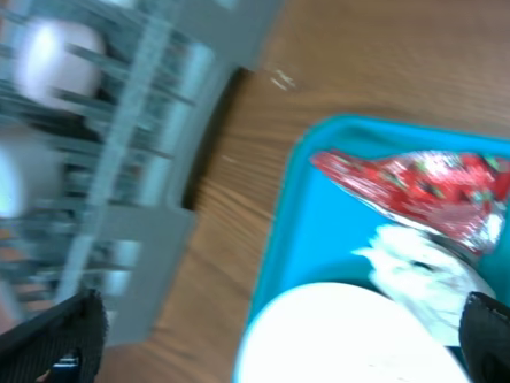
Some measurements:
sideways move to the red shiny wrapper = Right 9.9cm
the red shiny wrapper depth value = 23.5cm
